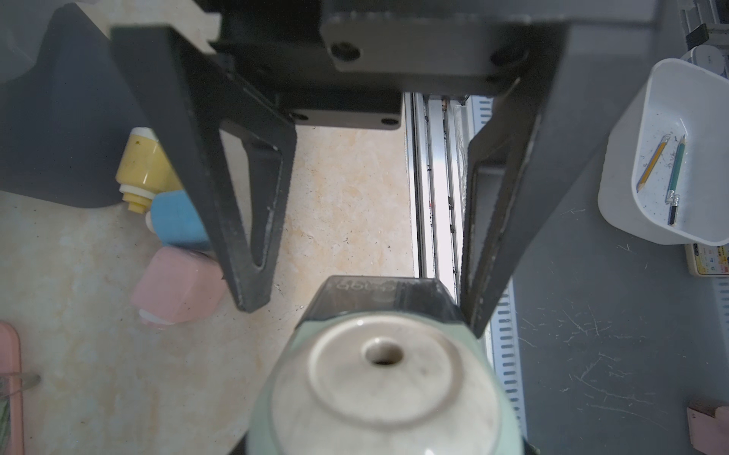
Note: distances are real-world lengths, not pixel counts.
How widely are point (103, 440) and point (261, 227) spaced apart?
0.407 m

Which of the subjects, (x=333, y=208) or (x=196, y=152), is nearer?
(x=196, y=152)

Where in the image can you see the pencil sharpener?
[378, 378]

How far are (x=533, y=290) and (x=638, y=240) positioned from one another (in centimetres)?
19.3

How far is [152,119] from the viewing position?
6.4 cm

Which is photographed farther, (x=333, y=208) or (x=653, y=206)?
(x=653, y=206)

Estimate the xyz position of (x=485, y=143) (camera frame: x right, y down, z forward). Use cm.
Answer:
(4.1, -3.3, 9.2)

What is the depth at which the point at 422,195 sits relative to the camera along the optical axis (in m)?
0.379

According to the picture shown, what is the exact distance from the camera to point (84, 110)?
0.775 feet

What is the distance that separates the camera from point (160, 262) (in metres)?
0.261

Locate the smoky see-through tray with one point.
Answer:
[382, 294]

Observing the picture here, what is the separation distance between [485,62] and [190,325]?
1.307 ft

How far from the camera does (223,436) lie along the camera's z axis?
312 millimetres

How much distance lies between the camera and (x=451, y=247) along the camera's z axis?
1.226ft

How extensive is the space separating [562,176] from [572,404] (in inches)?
17.13

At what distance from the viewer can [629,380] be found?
364 mm

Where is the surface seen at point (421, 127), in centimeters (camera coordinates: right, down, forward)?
(7.6, -16.1, 39.3)

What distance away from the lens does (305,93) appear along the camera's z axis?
0.103 metres

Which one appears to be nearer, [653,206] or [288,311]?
[288,311]
